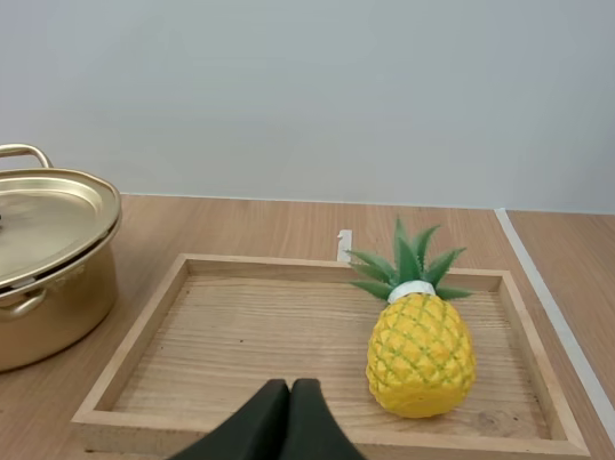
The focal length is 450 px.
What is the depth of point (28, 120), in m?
0.442
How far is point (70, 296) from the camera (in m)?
0.274
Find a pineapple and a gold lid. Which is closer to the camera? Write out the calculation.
Pineapple: at (422, 364), depth ≈ 21.4 cm
Gold lid: at (58, 211), depth ≈ 30.3 cm
Comparison: 21.4 < 30.3
Closer to the camera: pineapple
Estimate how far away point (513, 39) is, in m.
0.380
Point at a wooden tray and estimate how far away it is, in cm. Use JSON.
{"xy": [229, 324], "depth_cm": 30.6}
